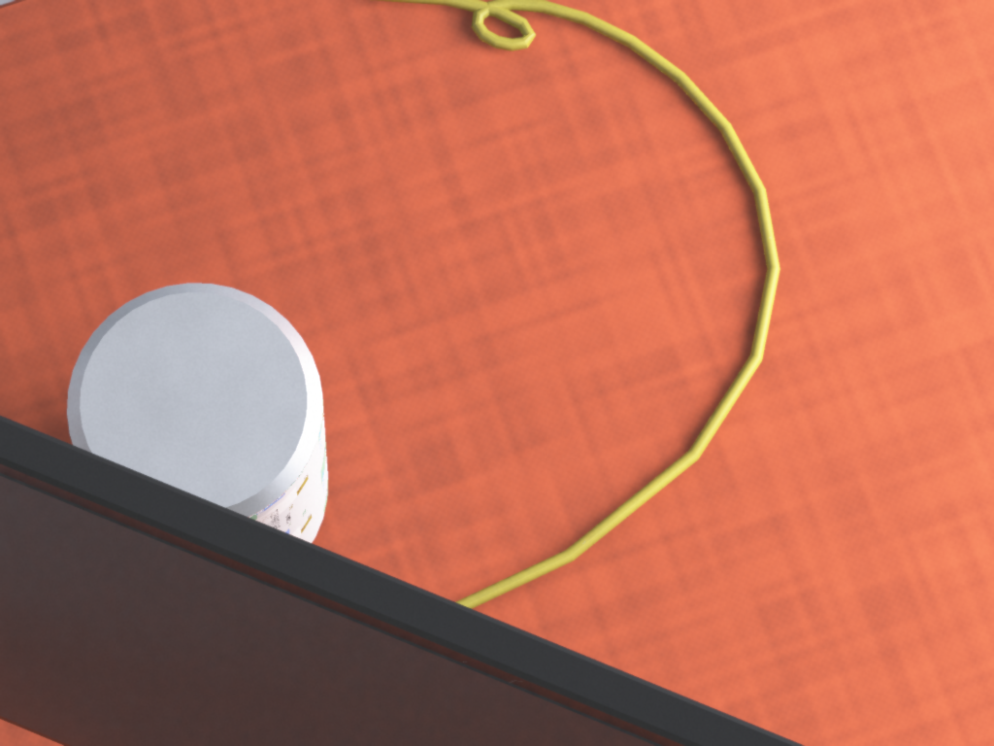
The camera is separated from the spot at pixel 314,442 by 102.6 cm.
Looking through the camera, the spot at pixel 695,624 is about 112.4 cm away.
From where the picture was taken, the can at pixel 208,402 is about 102.5 cm away.
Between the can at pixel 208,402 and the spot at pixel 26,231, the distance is 15.5 cm.
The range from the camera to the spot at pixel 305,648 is 66.6 cm.
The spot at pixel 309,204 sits 115.7 cm from the camera.
